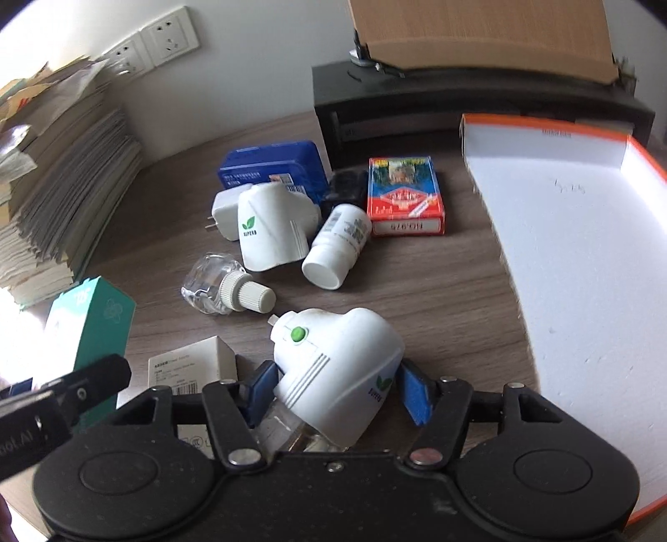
A tight bounding box around the cylindrical pill bottle at x=338, y=254 must grow to also include the white charger. Which side edge has to be pushed outward, the left or right one?
(A) left
(B) right
-> (A) left
Looking through the camera, which side of the playing-card pack does the white charger sit on, right or left?
(A) right
(B) left
-> (B) left
Suppose a depth sensor's output is colored so far things are bright and near things are dark. Which of the white charger or the smooth white plug-in vaporizer shows up darker?
(A) the white charger
(B) the smooth white plug-in vaporizer
-> (B) the smooth white plug-in vaporizer
If a background remover erased everything farther away than the nearer of the smooth white plug-in vaporizer and the cylindrical pill bottle at x=338, y=254, would the smooth white plug-in vaporizer survive?
(A) yes
(B) no
-> (A) yes
Would pulling the open orange-rimmed box at x=563, y=258 to the right bring it closer to the centre of the photo?
(A) no
(B) yes
-> (A) no
